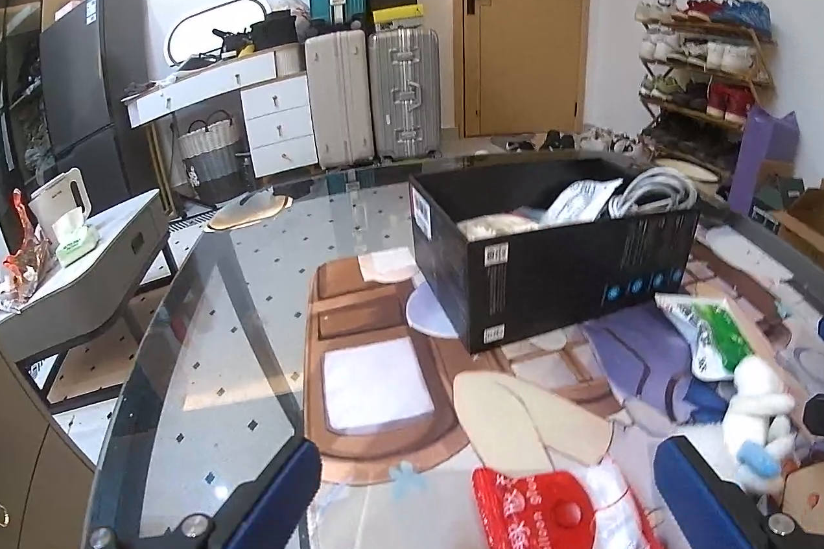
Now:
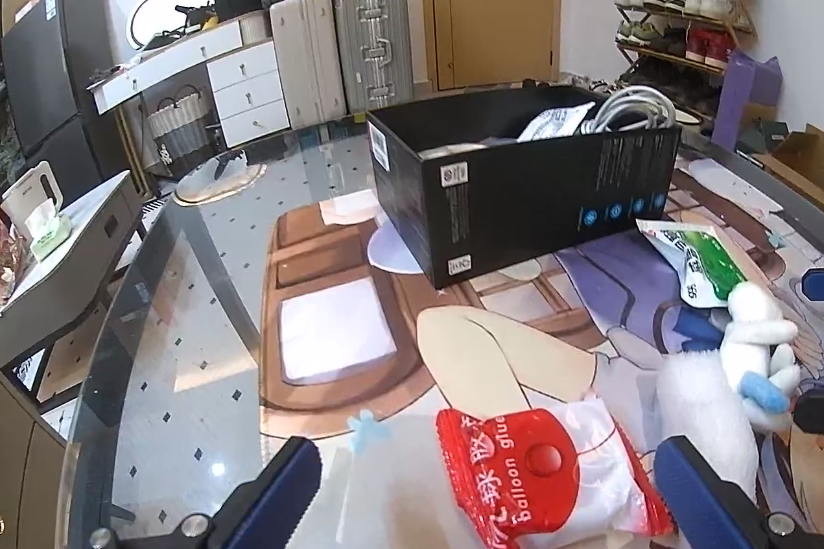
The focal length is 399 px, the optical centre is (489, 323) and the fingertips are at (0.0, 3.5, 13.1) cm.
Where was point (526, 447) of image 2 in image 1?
[552, 503]
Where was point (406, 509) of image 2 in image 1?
out of view
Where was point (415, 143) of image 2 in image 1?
[455, 213]
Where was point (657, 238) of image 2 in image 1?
[673, 313]
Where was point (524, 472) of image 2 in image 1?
[549, 524]
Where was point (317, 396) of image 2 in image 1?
[360, 446]
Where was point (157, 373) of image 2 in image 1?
[173, 396]
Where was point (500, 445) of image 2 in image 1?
[530, 500]
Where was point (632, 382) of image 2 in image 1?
[644, 448]
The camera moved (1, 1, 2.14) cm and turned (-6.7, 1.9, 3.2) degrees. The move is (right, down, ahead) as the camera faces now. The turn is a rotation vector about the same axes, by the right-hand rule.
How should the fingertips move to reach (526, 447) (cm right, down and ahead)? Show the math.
Match in image 1: (552, 503)
Lens distortion: too large to triangulate
Depth by eye ~ 12.3 cm
Right of the camera ~ 1.2 cm
Down from the camera ~ 4.0 cm
Offset = (right, down, depth) - fingertips = (1.2, 4.0, 12.3) - (0.0, 3.5, 13.1) = (1.2, 0.5, -0.8) cm
Between the fingers? yes
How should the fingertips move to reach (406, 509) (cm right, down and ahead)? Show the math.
Match in image 1: out of view, so can't triangulate
Depth by eye ~ 12.9 cm
Right of the camera ~ -3.0 cm
Down from the camera ~ 6.6 cm
Offset = (right, down, depth) - fingertips = (-3.0, 6.6, 12.9) - (0.0, 3.5, 13.1) = (-3.0, 3.1, -0.2) cm
Between the fingers? no
